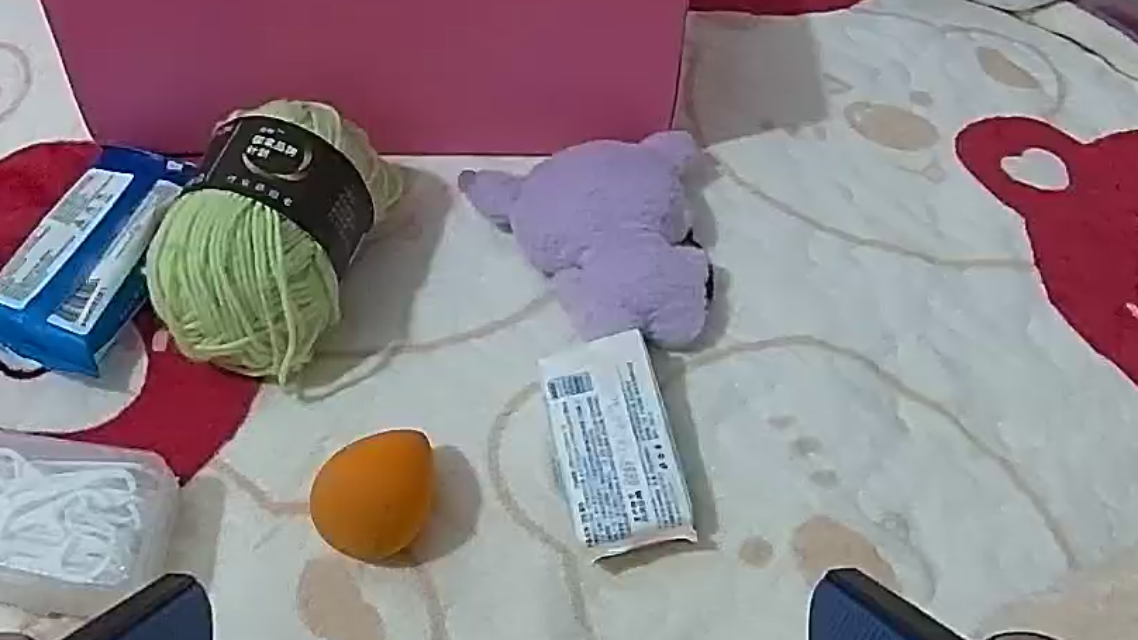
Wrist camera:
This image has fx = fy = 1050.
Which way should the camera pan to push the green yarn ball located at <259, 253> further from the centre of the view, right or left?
Right.
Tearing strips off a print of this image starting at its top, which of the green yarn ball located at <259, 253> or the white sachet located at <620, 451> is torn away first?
The green yarn ball.
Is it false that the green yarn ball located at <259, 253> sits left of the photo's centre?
No.
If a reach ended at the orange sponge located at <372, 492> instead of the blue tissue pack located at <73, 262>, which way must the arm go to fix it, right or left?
Left.
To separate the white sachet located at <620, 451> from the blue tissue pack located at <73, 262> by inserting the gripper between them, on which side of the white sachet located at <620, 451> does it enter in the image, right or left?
Left.
